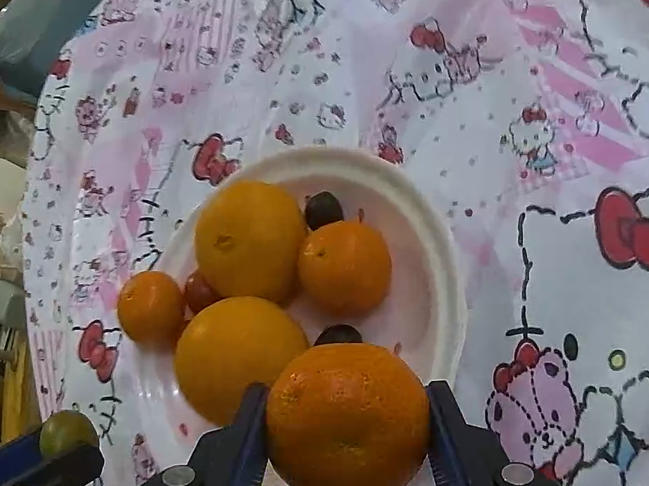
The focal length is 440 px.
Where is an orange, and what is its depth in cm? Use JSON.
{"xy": [349, 424], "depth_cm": 9.6}
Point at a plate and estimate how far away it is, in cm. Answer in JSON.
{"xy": [442, 268], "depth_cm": 17.5}
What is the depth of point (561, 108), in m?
0.172
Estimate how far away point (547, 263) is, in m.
0.158
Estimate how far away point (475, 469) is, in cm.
7.9
